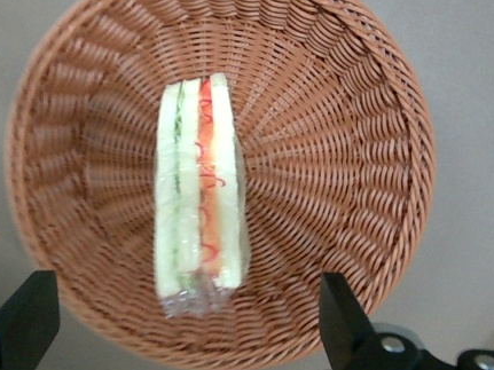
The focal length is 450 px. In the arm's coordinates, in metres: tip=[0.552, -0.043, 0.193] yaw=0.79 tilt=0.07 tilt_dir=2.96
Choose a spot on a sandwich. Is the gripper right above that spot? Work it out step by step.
Sandwich: pixel (200, 196)
Where the gripper would land: (209, 213)
Gap right in the picture ≈ -0.006 m
Gap up in the picture ≈ 0.008 m
Picture right, in the arm's axes = (cos(yaw), sin(yaw)) = (cos(0.79), sin(0.79)) = (0.704, 0.710)
Picture up, in the arm's axes = (-sin(yaw), cos(yaw)) = (-0.710, 0.704)
Move = gap right * picture right + gap up * picture up = -0.006 * (0.704, 0.710) + 0.008 * (-0.710, 0.704) = (-0.010, 0.001) m
Goal = tip + move = (0.552, -0.043) + (-0.010, 0.001) = (0.542, -0.042) m
Distance to move = sqrt((-0.010)^2 + 0.001^2) = 0.010 m
Lined up (within 0.02 m)? 0.010 < 0.02, so yes
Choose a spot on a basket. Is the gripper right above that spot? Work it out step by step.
Basket: pixel (359, 85)
Where the gripper would land: (209, 213)
Gap right in the picture ≈ 0.103 m
Gap up in the picture ≈ 0.071 m
Picture right, in the arm's axes = (cos(yaw), sin(yaw)) = (cos(0.79), sin(0.79)) = (0.704, 0.710)
Picture up, in the arm's axes = (-sin(yaw), cos(yaw)) = (-0.710, 0.704)
Move = gap right * picture right + gap up * picture up = 0.103 * (0.704, 0.710) + 0.071 * (-0.710, 0.704) = (0.022, 0.123) m
Goal = tip + move = (0.552, -0.043) + (0.022, 0.123) = (0.574, 0.080) m
Distance to move = sqrt(0.022^2 + 0.123^2) = 0.125 m
Lined up (within 0.02 m)? 0.125 >= 0.02, so no
